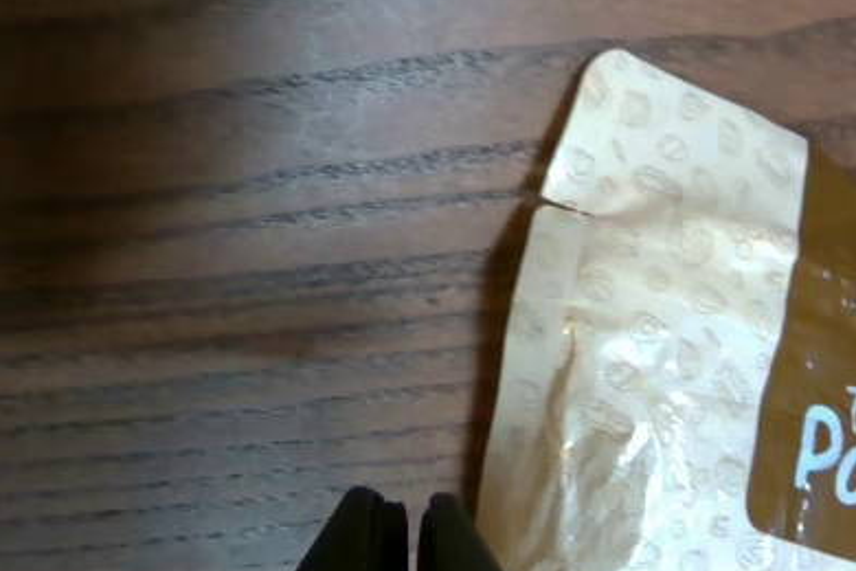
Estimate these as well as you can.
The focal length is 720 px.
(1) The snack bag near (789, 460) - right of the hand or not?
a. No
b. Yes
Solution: b
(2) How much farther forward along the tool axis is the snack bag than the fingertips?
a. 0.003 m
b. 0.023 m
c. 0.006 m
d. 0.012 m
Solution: b
